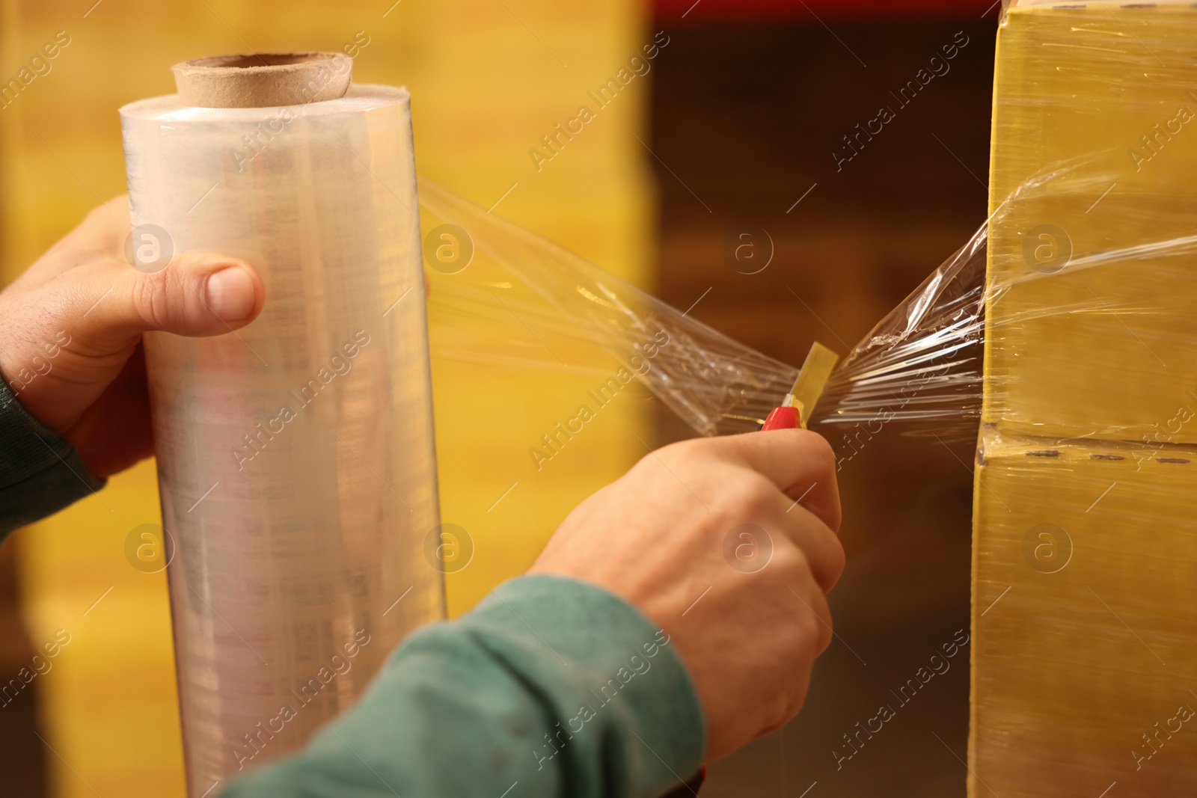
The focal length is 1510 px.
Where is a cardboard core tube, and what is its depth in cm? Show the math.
Location: (262, 79)
Opposite edges: (176, 84), (351, 74)
Apparent size = √((351 − 176)² + (84 − 74)²) = 175 px
Real size ≈ 5.8 cm
Depth = focal length × real size ÷ apparent size = 1510 × 5.8 ÷ 175 = 50.0 cm
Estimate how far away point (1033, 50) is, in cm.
47.4
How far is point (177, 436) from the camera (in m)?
0.52
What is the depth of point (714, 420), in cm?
60.4
